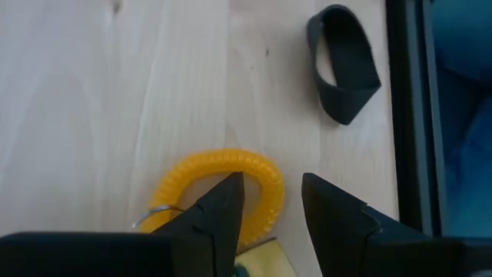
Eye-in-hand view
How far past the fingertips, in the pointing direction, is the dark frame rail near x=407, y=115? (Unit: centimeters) 2.2 cm
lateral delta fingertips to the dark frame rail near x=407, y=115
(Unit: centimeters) right 6.7 cm
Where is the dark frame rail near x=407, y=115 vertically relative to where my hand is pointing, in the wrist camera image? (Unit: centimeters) up 2.6 cm
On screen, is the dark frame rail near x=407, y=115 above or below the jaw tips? above
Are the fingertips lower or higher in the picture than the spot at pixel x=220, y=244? higher
